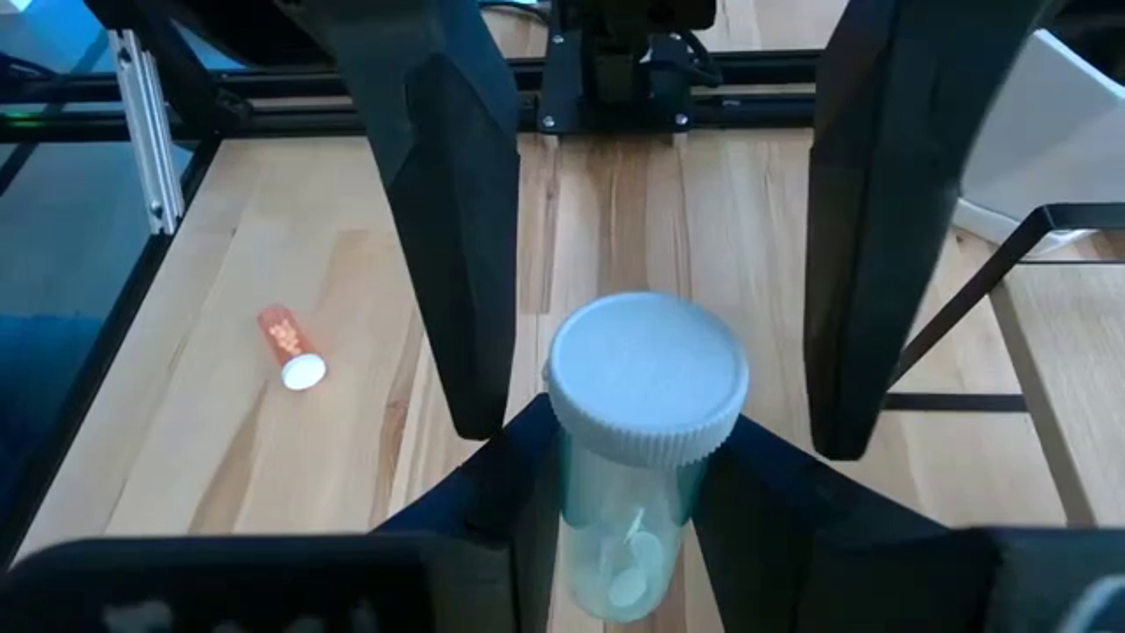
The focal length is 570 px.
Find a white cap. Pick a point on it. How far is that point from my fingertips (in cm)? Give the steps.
Where the fingertips would meet: at (628, 413), depth ≈ 10.9 cm
White cap: at (645, 371), depth ≈ 7.7 cm
Ahead = object depth − fingertip depth = 7.7 − 10.9 = -3.2 cm
Right of the fingertips ≈ -0.1 cm
Down from the fingertips ≈ -1.1 cm
Distance = √(ahead² + right² + down²) = √((-3.2)² + (-0.1)² + (-1.1)²) = 3.4 cm
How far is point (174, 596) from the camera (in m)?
0.036
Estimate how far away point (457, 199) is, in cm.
8.1
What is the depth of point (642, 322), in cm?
8.4
